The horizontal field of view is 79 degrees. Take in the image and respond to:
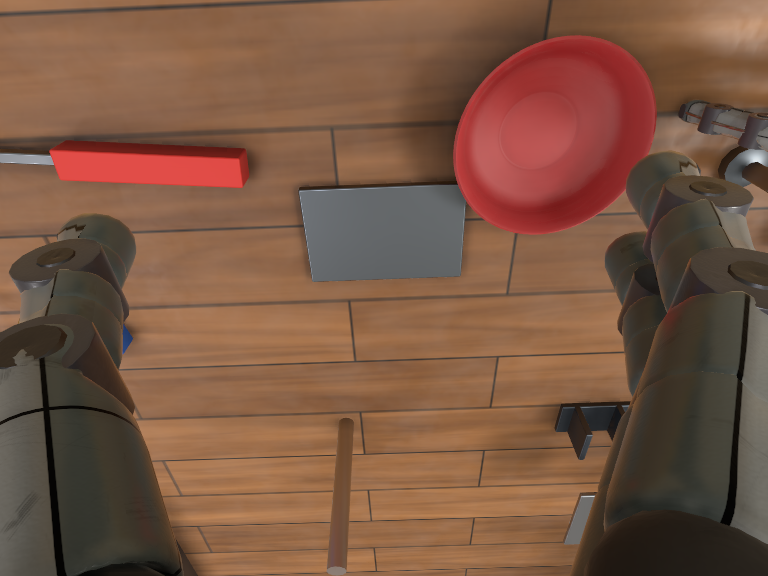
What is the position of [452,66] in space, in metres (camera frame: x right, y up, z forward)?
(0.053, 0.171, 0.358)

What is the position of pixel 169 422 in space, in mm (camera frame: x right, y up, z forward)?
(-279, -175, 601)

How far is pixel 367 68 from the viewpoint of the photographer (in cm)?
35.8

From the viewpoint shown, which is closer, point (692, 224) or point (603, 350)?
point (692, 224)

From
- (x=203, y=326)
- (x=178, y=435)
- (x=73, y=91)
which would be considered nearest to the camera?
(x=73, y=91)

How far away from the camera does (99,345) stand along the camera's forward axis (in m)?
0.08

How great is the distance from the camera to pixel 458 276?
1.519ft

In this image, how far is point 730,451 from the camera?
0.04 metres

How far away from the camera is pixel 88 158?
37.0 centimetres

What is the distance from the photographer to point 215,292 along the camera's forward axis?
1.576ft

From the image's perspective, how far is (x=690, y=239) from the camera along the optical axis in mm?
83

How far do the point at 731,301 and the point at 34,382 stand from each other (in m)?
0.10

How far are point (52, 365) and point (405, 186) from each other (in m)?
0.36

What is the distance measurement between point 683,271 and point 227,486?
735 millimetres

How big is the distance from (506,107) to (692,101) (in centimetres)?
14.4

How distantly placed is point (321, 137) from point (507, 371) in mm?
345

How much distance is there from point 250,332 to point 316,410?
0.479ft

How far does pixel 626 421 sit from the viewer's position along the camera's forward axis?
82mm

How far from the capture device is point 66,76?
0.36 metres

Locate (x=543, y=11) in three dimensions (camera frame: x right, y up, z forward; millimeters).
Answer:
(116, 202, 337)

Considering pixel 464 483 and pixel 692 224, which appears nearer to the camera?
pixel 692 224

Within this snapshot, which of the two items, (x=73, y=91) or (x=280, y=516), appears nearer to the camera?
(x=73, y=91)

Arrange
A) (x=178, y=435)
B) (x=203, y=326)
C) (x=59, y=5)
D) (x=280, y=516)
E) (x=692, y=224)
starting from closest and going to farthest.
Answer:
1. (x=692, y=224)
2. (x=59, y=5)
3. (x=203, y=326)
4. (x=178, y=435)
5. (x=280, y=516)
